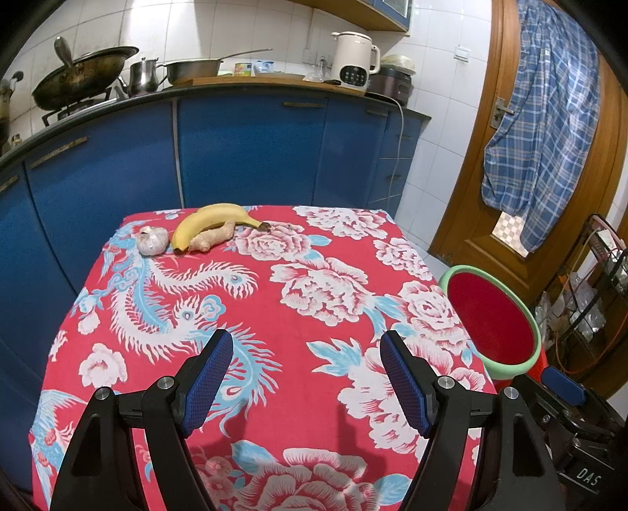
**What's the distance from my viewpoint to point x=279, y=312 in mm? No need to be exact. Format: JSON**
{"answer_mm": 278}

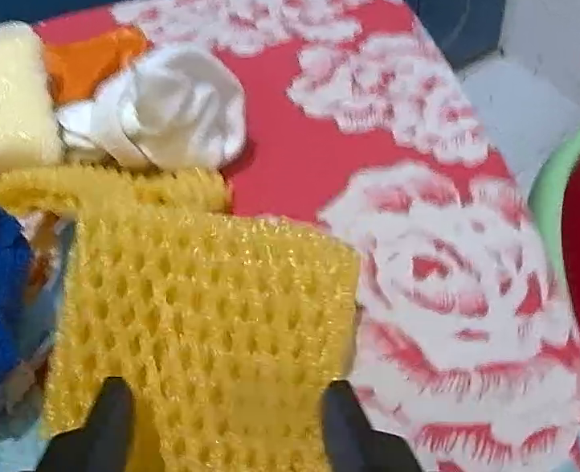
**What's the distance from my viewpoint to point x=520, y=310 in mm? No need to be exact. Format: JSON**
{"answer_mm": 156}

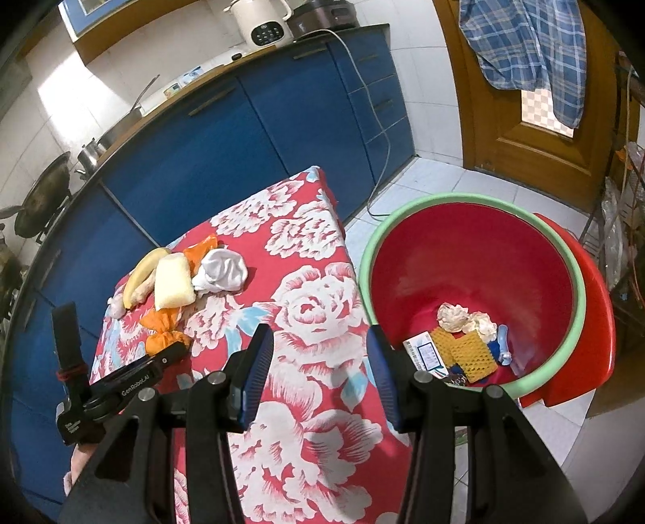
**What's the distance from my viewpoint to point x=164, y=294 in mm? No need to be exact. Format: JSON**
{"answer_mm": 273}

